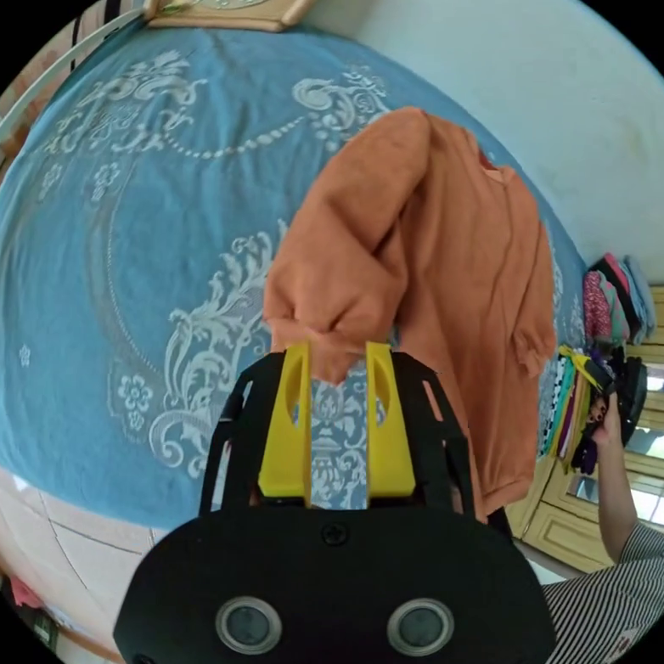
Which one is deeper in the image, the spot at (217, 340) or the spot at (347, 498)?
spot at (347, 498)
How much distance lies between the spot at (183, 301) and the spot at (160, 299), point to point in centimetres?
3.2
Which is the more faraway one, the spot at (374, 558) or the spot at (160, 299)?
spot at (160, 299)
